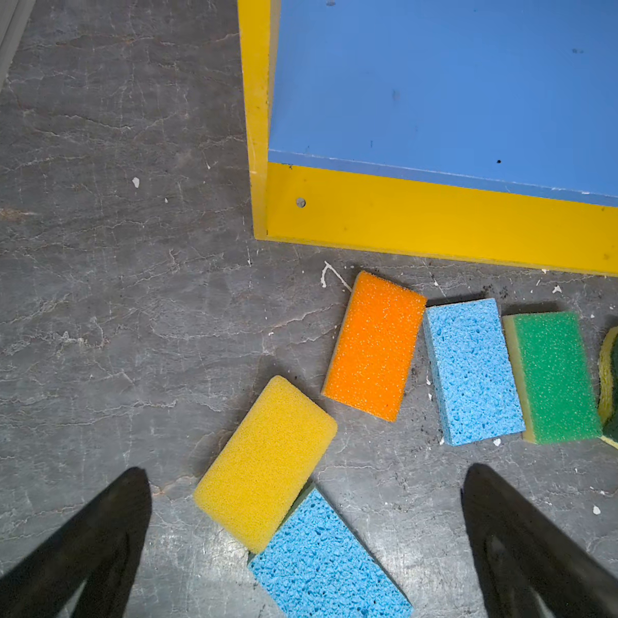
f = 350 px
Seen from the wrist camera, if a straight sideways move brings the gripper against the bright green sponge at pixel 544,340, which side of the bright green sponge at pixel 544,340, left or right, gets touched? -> left
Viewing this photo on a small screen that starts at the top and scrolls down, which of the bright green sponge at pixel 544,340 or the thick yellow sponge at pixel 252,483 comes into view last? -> the thick yellow sponge
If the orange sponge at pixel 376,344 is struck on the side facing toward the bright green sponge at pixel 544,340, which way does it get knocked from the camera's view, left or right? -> left
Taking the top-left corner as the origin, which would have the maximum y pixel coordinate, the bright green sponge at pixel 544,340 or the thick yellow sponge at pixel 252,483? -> the thick yellow sponge
